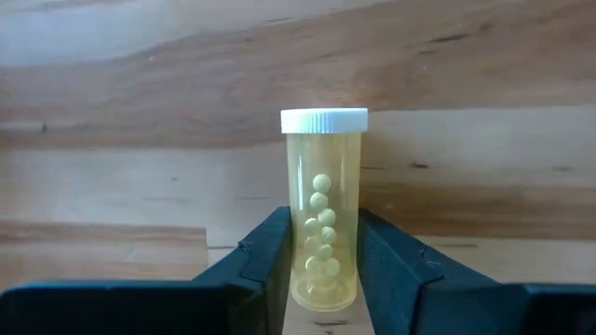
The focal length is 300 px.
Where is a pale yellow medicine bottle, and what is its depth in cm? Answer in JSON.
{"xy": [323, 130], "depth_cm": 8.4}
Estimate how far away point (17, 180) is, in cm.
13.8
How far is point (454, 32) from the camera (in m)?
0.094
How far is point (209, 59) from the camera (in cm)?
11.1
